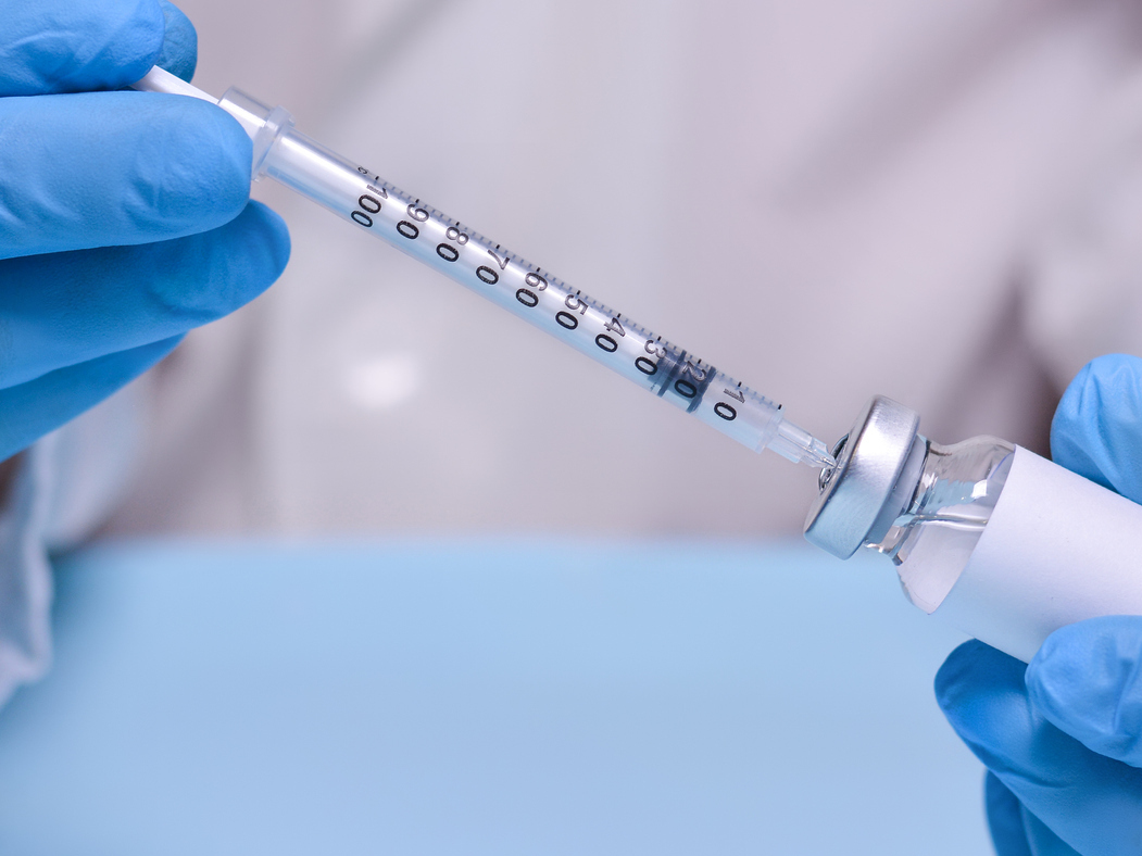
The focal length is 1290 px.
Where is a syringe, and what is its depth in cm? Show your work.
Pixel: (505, 279)
Edge pixels: (151, 72), (832, 462)
Size in pixels = sqrt((832 - 151)**2 + (462 - 72)**2) = 785 px
Physical size ~ 11.0 cm
Depth = focal length * physical size / size in pixels = 1290 * 11.0 / 785 = 18.1 cm
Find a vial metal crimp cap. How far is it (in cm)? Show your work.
Pixel: (867, 480)
Edge pixels: (830, 553), (906, 408)
Size in pixels = sqrt((906 - 830)**2 + (553 - 408)**2) = 164 px
Physical size ~ 2.0 cm
Depth = focal length * physical size / size in pixels = 1290 * 2.0 / 164 = 15.7 cm
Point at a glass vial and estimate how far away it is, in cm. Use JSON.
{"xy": [1024, 550], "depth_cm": 14.8}
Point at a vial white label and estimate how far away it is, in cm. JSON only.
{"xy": [1064, 559], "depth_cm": 14.9}
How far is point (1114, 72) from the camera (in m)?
0.245
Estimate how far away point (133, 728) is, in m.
0.238
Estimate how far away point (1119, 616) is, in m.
0.148
